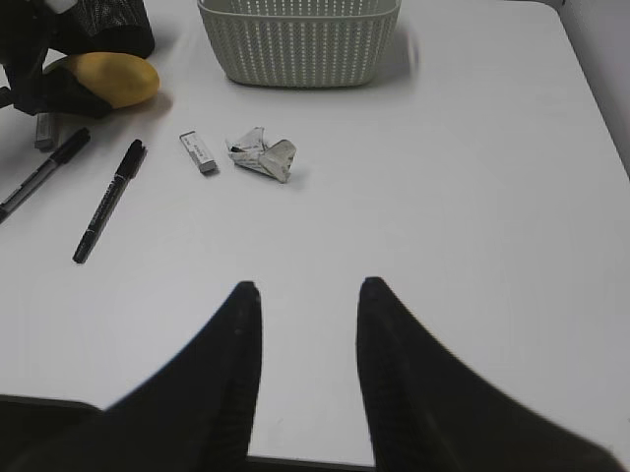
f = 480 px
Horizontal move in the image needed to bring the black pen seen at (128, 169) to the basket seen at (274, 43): right.
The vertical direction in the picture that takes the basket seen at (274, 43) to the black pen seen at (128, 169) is down.
